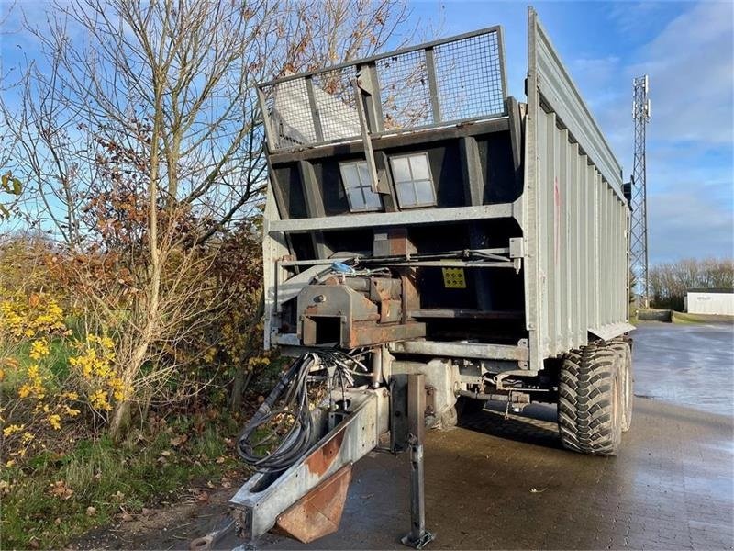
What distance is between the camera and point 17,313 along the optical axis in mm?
5023

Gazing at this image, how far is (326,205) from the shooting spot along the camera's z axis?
4.81 m

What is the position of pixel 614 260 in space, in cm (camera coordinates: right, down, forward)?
(331, -20, 775)

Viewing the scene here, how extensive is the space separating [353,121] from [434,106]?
986 millimetres

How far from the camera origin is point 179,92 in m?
6.31

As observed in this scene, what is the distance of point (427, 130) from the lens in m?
4.18

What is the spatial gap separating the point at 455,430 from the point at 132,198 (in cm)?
453

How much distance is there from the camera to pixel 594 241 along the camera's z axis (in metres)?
6.18

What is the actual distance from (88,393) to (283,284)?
2272 mm

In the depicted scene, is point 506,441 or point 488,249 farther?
point 506,441

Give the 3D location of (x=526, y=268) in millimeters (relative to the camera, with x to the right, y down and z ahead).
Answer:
(1064, -46, 3867)

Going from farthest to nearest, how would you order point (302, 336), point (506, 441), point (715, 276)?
1. point (715, 276)
2. point (506, 441)
3. point (302, 336)

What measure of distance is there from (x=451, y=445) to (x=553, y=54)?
410cm

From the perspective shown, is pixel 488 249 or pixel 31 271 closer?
pixel 488 249

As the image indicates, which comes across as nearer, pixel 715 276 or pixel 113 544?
pixel 113 544

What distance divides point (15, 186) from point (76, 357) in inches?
74.5

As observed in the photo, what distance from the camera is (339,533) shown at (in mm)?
4137

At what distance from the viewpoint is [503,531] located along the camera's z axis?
420 cm

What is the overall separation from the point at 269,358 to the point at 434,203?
3.49 metres

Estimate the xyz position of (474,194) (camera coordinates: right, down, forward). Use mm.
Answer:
(772, -581, 4141)

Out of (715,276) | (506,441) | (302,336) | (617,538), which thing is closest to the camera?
(302,336)

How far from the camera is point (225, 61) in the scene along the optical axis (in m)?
6.62

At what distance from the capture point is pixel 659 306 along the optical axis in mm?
40594
